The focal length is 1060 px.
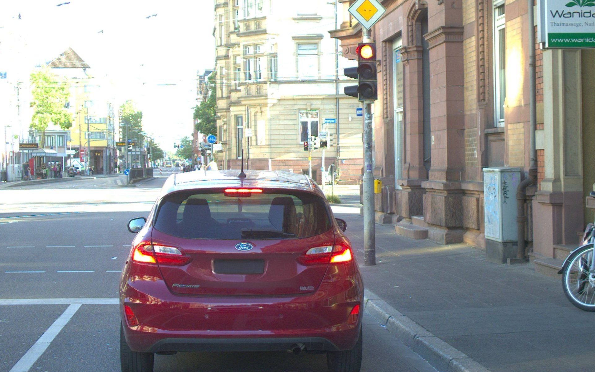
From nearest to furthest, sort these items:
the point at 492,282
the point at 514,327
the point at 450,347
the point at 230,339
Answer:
the point at 230,339 < the point at 450,347 < the point at 514,327 < the point at 492,282

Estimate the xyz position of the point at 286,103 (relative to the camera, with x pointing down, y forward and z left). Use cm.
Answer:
(-508, 6556, 66)

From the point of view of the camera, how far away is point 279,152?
65.7 metres

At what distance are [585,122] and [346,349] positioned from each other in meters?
6.98

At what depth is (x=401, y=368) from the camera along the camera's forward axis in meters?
8.16

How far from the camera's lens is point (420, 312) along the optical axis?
1047 cm

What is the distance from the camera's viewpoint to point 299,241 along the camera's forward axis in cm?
690

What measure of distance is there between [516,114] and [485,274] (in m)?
2.89

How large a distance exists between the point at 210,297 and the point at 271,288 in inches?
15.8

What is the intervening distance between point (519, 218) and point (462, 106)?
3688mm

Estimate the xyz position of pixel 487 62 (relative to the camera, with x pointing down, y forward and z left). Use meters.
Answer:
(-1.91, 16.54, -2.94)

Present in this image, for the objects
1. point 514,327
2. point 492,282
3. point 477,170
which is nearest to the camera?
point 514,327

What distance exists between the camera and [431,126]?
20147 mm

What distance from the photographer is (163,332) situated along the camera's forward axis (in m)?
6.89

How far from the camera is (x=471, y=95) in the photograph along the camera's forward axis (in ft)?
56.9

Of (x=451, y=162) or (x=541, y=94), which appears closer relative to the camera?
(x=541, y=94)

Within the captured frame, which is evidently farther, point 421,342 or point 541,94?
point 541,94

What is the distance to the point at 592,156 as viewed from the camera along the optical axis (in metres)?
13.0

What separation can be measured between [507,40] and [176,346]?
10829 mm

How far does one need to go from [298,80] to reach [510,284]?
177 ft

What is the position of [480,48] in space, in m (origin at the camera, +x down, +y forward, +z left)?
(-2.17, 16.92, -2.90)

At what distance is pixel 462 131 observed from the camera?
17.4m
